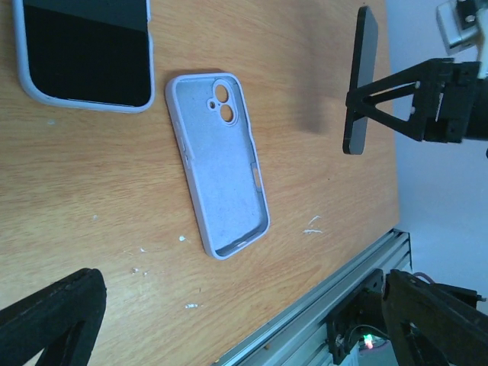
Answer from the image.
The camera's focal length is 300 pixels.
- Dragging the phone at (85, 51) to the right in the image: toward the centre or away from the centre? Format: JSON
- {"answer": "toward the centre"}
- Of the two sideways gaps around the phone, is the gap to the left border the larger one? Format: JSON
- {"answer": "no"}
